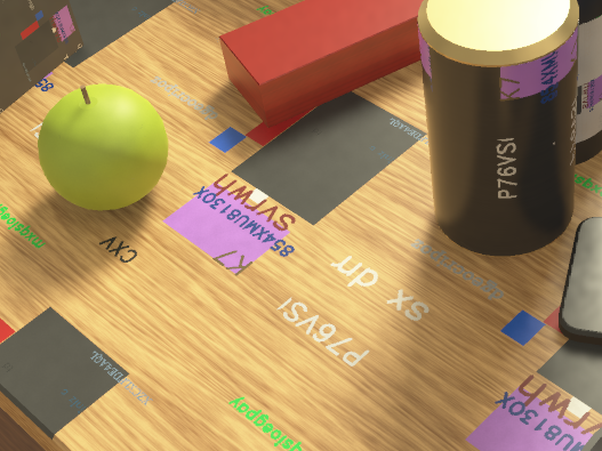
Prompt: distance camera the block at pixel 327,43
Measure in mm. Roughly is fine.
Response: Close to 646 mm.

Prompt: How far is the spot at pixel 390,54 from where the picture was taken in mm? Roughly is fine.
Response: Depth: 660 mm.

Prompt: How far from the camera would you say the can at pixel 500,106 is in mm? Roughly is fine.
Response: I'd say 497 mm.

